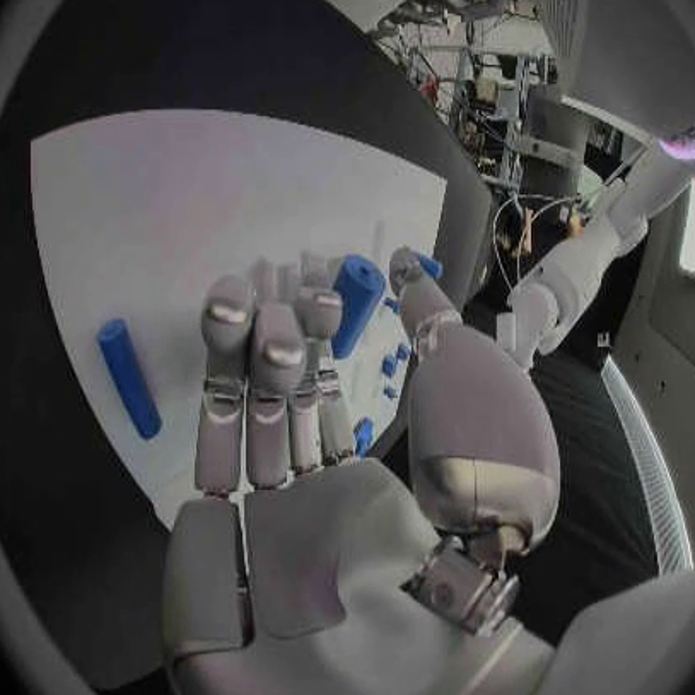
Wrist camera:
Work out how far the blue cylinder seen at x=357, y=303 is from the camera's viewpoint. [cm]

15.3

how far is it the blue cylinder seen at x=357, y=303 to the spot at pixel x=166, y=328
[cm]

11.6

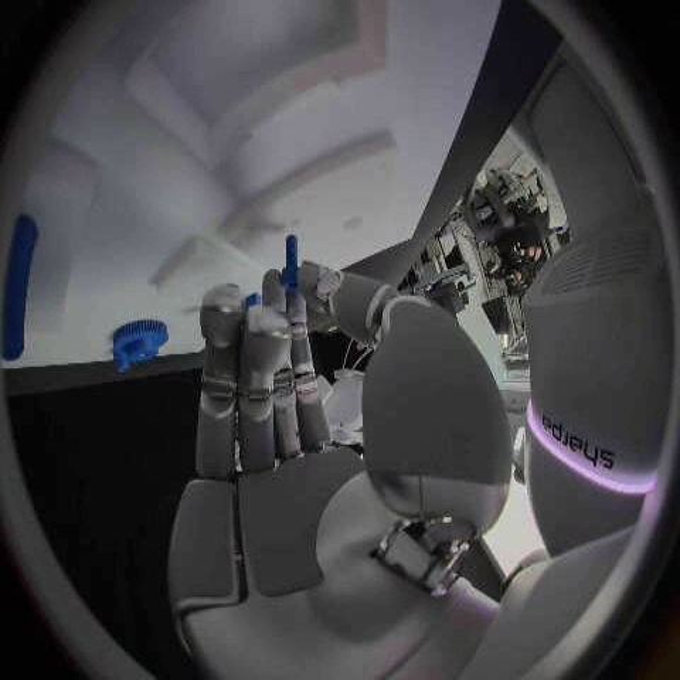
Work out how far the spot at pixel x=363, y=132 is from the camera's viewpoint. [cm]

7.3

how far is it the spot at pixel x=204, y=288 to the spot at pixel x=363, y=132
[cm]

15.1

